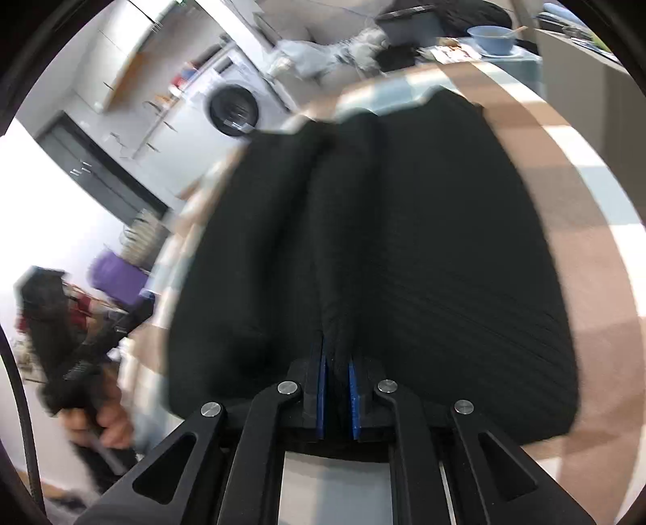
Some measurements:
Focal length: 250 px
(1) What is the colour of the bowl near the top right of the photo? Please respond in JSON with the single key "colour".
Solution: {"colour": "blue"}
(2) Depth to the spot at x=424, y=242, please. In mm, please. Answer in a sentence.
Solution: It's roughly 160 millimeters from the lens.
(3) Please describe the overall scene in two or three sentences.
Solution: A dark piece of fabric lies on a surface covered with a striped or checked cloth, with the gripper's jaws in the foreground. A hand holding a black device is visible on the left. The background shows a domestic room with a front-loading appliance, cabinets and assorted household items.
(4) How far away does the spot at pixel x=136, y=241 sit from the point where this was shot (mm)? Tell me briefly.
Solution: 1200 millimeters from the camera.
(5) nearer the camera? the spot at pixel x=469, y=339 or the spot at pixel x=408, y=200
Answer in a sentence.
Solution: The spot at pixel x=469, y=339 is closest.
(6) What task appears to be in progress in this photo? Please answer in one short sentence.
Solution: A gripper appears to be handling or folding a piece of fabric.
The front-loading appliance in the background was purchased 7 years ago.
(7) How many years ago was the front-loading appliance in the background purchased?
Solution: 7 years ago
(8) whether the spot at pixel x=221, y=101 is farther from the viewer than the spot at pixel x=449, y=363
Reply YES or NO.
Solution: YES.
